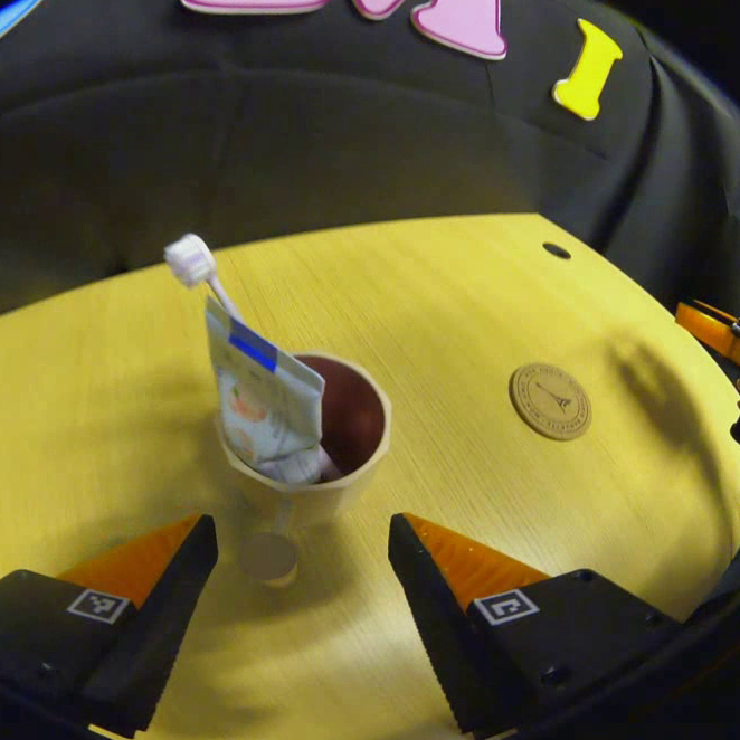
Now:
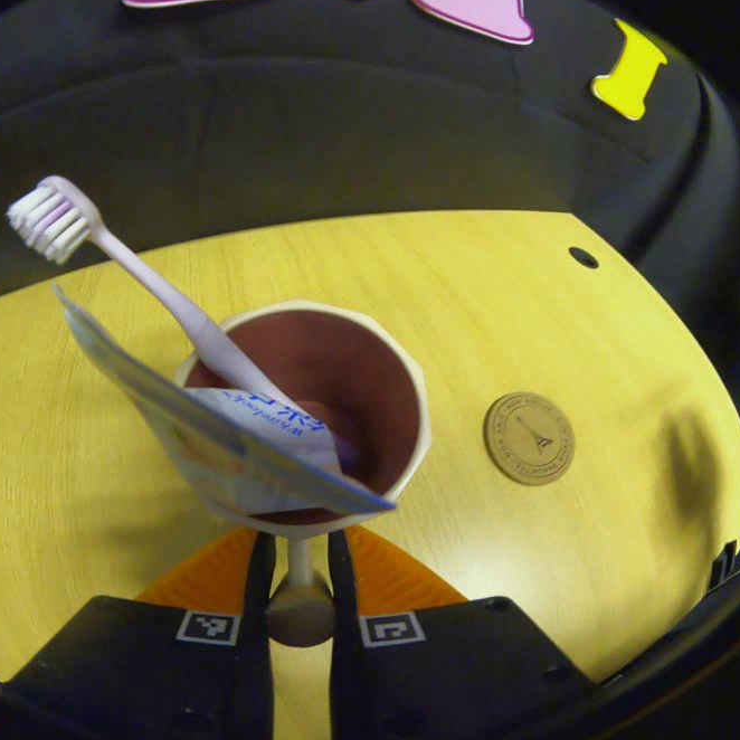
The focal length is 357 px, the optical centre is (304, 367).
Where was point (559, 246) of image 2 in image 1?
[534, 243]
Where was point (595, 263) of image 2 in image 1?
[567, 254]
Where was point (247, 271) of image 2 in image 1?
[262, 277]
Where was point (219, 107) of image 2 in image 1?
[243, 118]
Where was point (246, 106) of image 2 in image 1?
[267, 118]
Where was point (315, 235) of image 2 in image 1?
[319, 244]
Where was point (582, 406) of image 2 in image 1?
[586, 372]
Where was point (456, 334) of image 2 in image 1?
[466, 320]
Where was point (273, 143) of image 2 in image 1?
[287, 154]
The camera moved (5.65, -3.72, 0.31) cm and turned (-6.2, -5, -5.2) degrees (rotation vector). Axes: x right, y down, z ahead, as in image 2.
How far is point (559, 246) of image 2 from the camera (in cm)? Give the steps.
Match in image 1: (534, 243)
Lens distortion: too large to triangulate
Estimated depth ≈ 40.0 cm
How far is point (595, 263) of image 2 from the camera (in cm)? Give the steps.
Match in image 1: (567, 254)
Lens distortion: too large to triangulate
Estimated depth ≈ 38.7 cm
